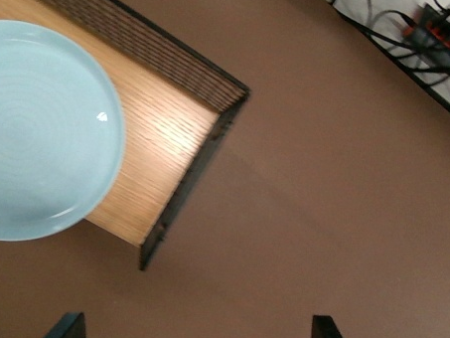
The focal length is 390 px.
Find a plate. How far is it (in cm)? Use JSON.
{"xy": [17, 131], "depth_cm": 33.3}
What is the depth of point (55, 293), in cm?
50.2
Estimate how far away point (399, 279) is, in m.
0.60
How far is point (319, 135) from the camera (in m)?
0.57
